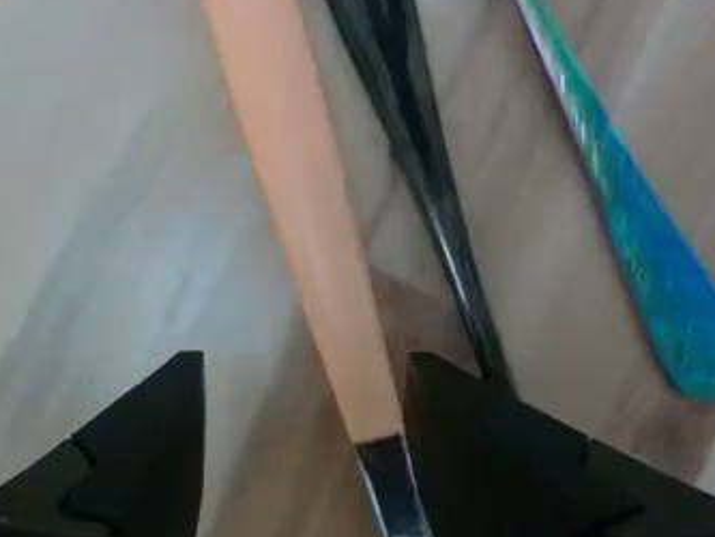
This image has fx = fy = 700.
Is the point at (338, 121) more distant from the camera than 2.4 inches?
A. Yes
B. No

A

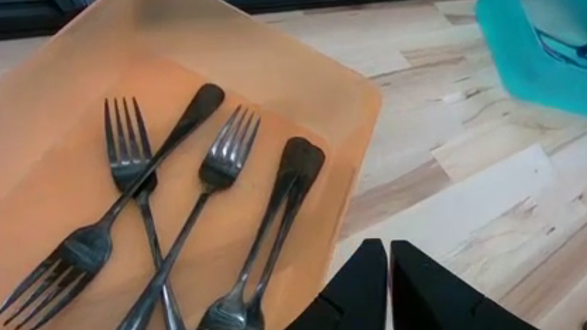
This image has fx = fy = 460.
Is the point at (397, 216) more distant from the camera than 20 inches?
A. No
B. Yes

A

